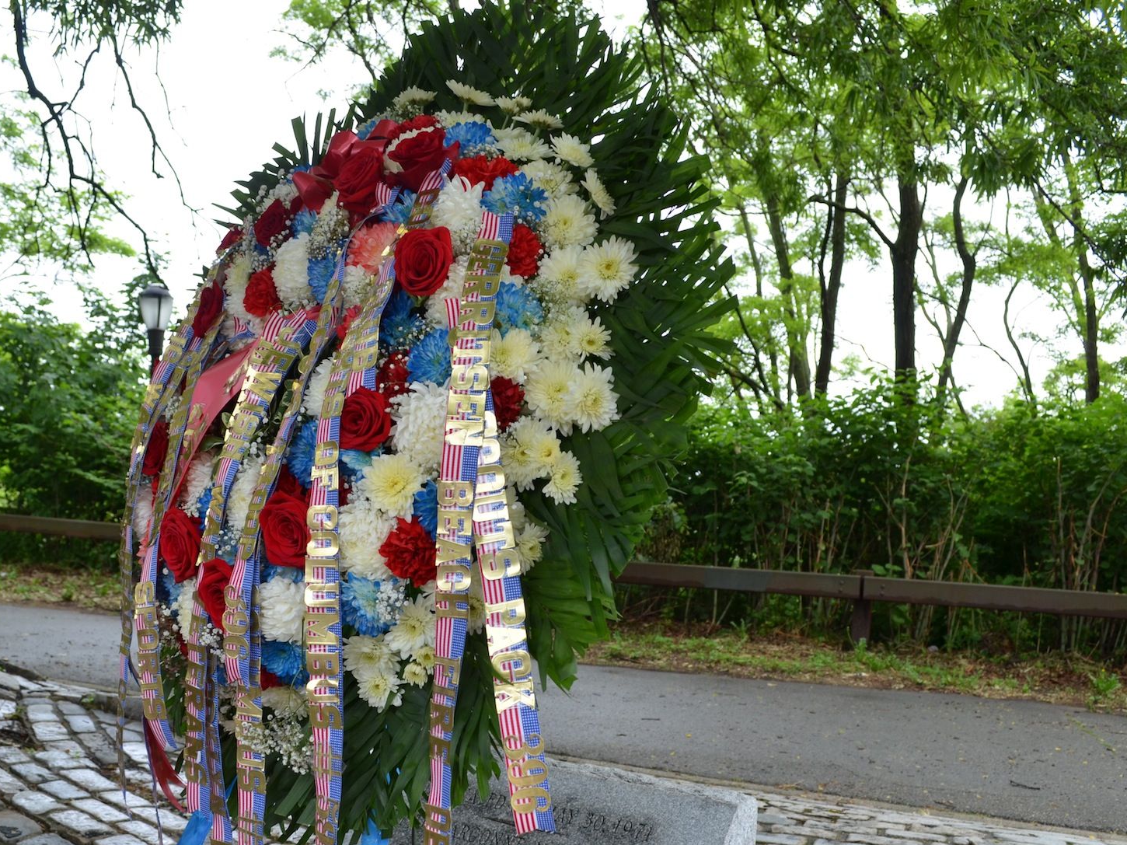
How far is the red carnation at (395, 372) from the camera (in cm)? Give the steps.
Edges: (393, 352), (392, 397)
Physical span ≈ 8.7 cm
Span in the image = √((393 − 392)² + (397 − 352)²) = 45 px
Focal length ≈ 1050 px
Distance = focal length × physical span ÷ span in the image = 1050 × 8.7 ÷ 45 = 203.0 cm
